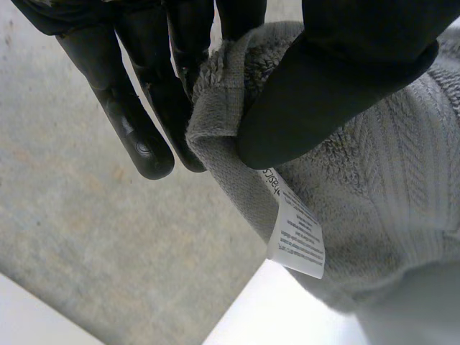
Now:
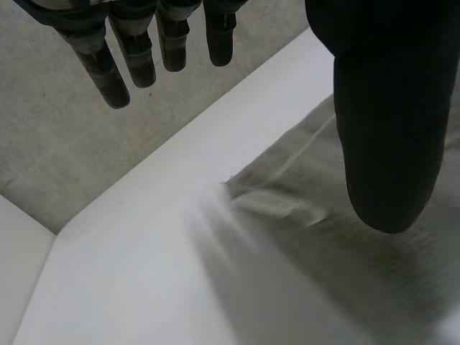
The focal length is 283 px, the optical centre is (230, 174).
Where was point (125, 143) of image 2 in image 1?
[218, 287]
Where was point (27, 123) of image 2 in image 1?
[140, 289]
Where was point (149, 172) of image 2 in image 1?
[247, 317]
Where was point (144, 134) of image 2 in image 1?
[233, 275]
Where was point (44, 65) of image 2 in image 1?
[148, 240]
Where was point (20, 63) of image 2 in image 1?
[132, 244]
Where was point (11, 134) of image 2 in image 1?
[130, 301]
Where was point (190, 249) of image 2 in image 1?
out of view
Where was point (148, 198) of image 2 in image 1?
out of view
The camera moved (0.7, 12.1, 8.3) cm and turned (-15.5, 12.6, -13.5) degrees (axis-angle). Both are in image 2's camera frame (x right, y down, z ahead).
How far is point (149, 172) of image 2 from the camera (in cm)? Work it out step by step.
Same point in image 1: (247, 317)
Lens distortion: small
With the camera's turn undone = (247, 317) rotated by (15.5, -12.6, 13.5) degrees = (163, 226)
Disparity in y = 226 - 172 = 54 px
Pixels from centre = 226 - 174 = 52 px
Depth = (focal length · move down - pixels from centre · move ahead) / disparity = (283 · 12.1 - 52 · 8.3) / 54 = (3424.3 - 431.6) / 54 = 2992.7 / 54 = 55.4 cm
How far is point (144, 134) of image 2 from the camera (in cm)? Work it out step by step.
Same point in image 1: (233, 275)
Lens distortion: small
With the camera's turn undone = (233, 275) rotated by (15.5, -12.6, 13.5) degrees = (157, 187)
Disparity in y = 187 - 134 = 53 px
Pixels from centre = 187 - 174 = 13 px
Depth = (focal length · move down - pixels from centre · move ahead) / disparity = (283 · 12.1 - 13 · 8.3) / 53 = (3424.3 - 107.9) / 53 = 3316.4 / 53 = 62.6 cm
